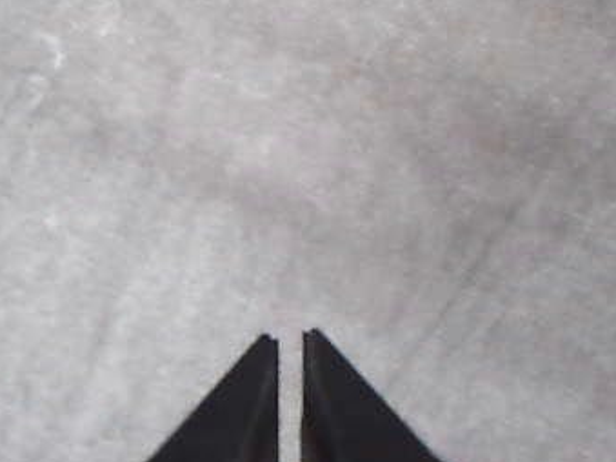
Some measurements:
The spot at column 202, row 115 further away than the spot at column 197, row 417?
Yes
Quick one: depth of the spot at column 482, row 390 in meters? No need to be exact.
0.21 m
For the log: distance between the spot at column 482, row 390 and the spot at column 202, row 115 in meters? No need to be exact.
0.10 m
